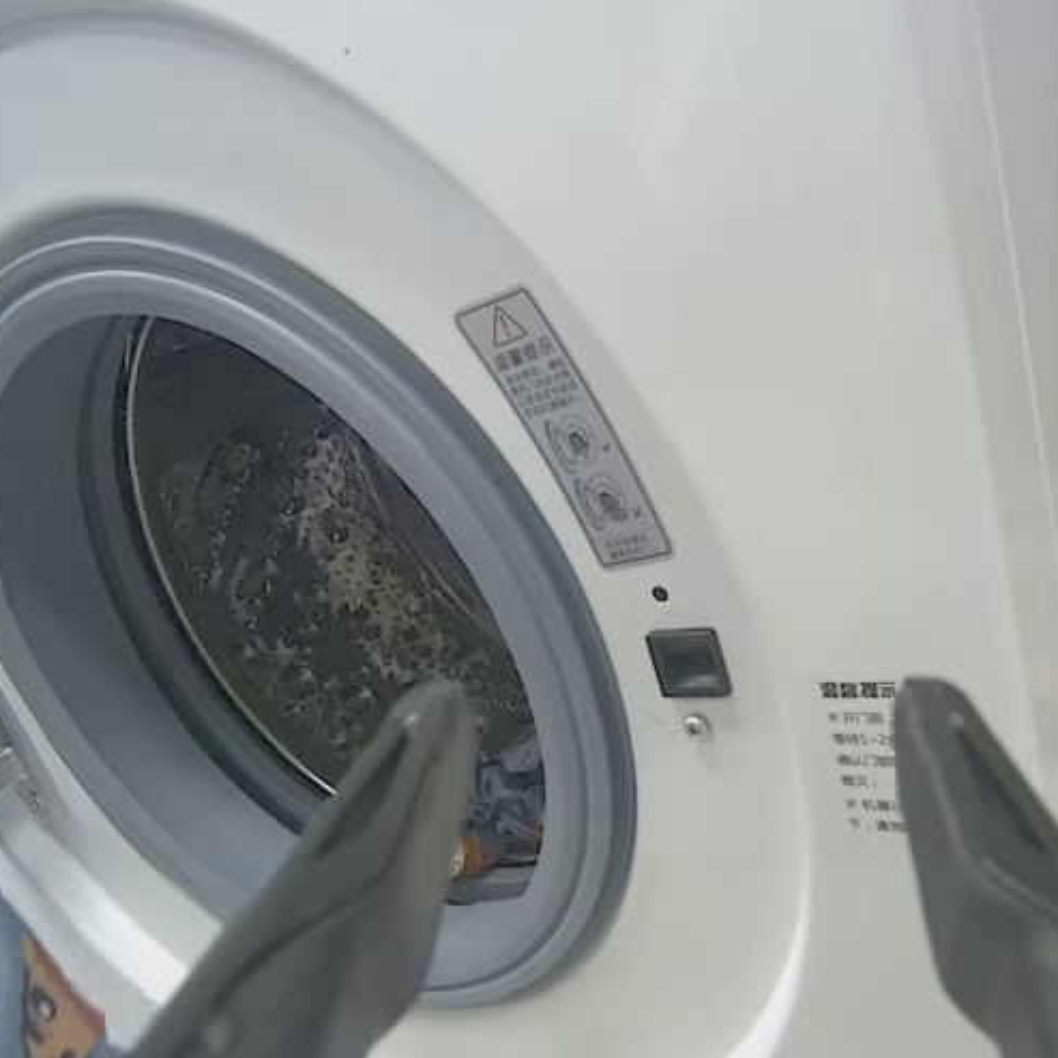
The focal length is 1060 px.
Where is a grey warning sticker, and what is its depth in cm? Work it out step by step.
Location: (565, 432)
Edges: (489, 300), (649, 562)
Size in pixels = √((649 − 489)² + (562 − 300)²) = 307 px
Real size ≈ 8.5 cm
Distance from the camera = focal length × real size / size in pixels = 1060 × 8.5 / 307 = 29.3 cm
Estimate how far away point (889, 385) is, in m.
0.235
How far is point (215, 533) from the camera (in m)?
0.571
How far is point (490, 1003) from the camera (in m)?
0.452
